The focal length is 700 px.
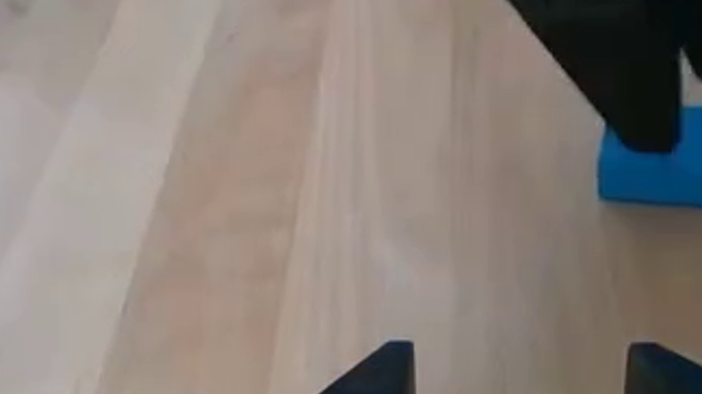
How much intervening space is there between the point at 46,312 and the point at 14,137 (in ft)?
0.294

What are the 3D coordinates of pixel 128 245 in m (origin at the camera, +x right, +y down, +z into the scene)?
(-0.065, 0.015, 0.221)

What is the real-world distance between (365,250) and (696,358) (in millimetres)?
90

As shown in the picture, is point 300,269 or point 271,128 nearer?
point 300,269

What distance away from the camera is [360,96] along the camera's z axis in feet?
0.782

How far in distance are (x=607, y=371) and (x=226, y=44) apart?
7.52 inches

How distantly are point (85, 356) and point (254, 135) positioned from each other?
86mm

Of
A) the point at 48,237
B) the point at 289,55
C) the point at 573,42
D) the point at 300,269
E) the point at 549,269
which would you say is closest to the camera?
the point at 573,42

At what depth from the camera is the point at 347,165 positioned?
218 millimetres

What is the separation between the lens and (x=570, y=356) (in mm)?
156

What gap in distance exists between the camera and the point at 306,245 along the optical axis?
0.202m

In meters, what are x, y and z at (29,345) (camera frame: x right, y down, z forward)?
(-0.088, 0.042, 0.205)

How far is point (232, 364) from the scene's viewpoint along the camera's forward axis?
0.182 m

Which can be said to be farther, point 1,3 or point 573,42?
point 1,3

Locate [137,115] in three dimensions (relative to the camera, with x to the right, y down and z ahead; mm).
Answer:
(-73, -28, 263)

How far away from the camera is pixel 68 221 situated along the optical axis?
23.6 centimetres

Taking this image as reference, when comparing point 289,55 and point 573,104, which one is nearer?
point 573,104

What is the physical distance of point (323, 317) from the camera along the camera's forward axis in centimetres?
18.3

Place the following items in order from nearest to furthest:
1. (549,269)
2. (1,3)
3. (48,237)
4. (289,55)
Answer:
(549,269)
(48,237)
(289,55)
(1,3)

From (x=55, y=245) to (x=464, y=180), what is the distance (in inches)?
5.03

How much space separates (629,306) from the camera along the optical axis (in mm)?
160

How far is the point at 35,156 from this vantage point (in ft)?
0.864

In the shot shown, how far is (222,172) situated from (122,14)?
0.118 metres
